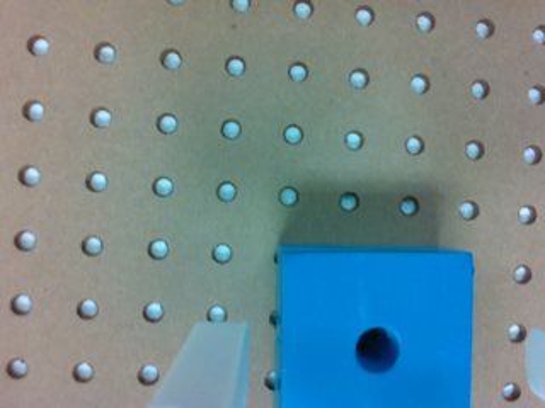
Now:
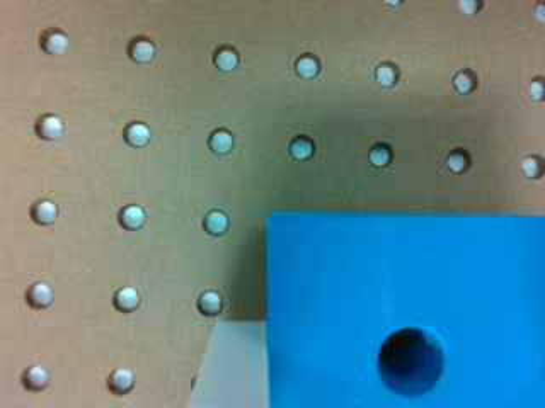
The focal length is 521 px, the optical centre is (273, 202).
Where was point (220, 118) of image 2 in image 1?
[226, 174]
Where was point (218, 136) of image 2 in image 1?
[224, 187]
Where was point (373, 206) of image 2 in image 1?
[343, 241]
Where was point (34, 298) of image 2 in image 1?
[83, 311]
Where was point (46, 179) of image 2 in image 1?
[94, 221]
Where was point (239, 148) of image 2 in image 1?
[240, 197]
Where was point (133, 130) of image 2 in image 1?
[160, 183]
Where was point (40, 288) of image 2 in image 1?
[87, 303]
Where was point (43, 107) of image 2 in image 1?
[92, 167]
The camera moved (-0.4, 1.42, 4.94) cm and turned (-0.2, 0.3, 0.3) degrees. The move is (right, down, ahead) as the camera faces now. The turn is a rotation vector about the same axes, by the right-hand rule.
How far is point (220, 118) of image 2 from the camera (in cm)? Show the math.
Match in image 1: (226, 174)
Lens distortion: small
Without the rotation = (226, 174) rotated by (0.2, -0.3, -0.3) degrees = (223, 172)
Disparity in y = 172 − 118 = 54 px
Pixels from centre = 172 − 202 = -30 px
Depth = (focal length × move down − pixels from centre × move ahead) / disparity = (521 × 1.42 − (-30) × 4.94) / 54 = (739.82 − (-148.2)) / 54 = 888.02 / 54 = 16.4 cm
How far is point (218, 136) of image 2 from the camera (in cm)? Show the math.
Match in image 1: (224, 187)
Lens distortion: small
Without the rotation = (224, 187) rotated by (0.2, -0.3, -0.3) degrees = (221, 185)
Disparity in y = 185 − 136 = 49 px
Pixels from centre = 185 − 202 = -17 px
Depth = (focal length × move down − pixels from centre × move ahead) / disparity = (521 × 1.42 − (-17) × 4.94) / 49 = (739.82 − (-83.98)) / 49 = 823.8 / 49 = 16.8 cm
